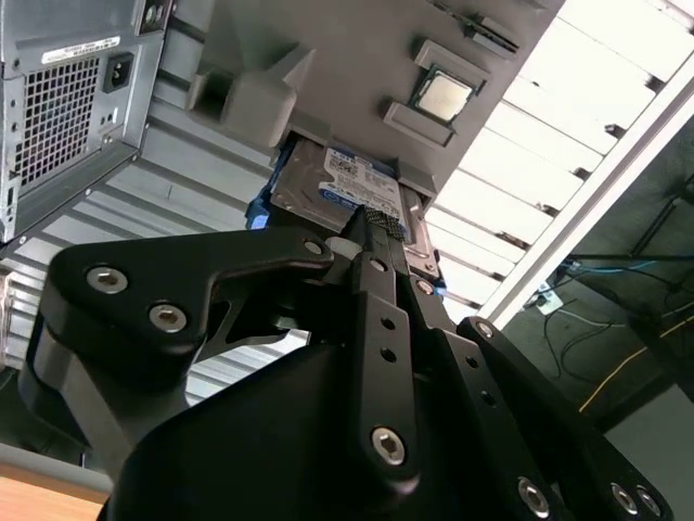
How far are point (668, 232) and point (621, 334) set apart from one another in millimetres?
426

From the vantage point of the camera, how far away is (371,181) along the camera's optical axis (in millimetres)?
305

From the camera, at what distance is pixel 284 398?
0.072 m

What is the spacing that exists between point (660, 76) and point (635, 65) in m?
0.022

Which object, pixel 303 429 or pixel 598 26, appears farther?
pixel 598 26

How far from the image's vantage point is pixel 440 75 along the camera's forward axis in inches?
12.19

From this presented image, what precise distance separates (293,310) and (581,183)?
348 millimetres

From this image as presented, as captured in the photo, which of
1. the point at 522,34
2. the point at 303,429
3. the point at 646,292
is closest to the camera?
the point at 303,429

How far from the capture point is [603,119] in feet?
1.120

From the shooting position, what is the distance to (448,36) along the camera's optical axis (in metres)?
0.306

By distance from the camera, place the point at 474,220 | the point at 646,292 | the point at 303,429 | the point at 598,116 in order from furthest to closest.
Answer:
1. the point at 646,292
2. the point at 474,220
3. the point at 598,116
4. the point at 303,429

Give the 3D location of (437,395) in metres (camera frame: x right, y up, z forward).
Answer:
(0.019, -0.029, 0.090)

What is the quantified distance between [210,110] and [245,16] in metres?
0.071

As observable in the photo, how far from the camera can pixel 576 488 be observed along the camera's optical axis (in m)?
0.081

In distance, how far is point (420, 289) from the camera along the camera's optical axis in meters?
0.128

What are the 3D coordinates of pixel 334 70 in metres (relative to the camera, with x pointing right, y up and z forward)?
(-0.008, 0.142, 0.322)

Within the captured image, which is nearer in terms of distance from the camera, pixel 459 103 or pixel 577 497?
pixel 577 497

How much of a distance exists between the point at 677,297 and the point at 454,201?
1.443 m

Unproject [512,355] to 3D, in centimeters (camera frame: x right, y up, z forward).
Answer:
(4.3, -2.5, 10.9)

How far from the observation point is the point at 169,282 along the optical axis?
78 millimetres

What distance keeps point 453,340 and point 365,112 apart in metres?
0.273

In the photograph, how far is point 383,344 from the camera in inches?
3.38
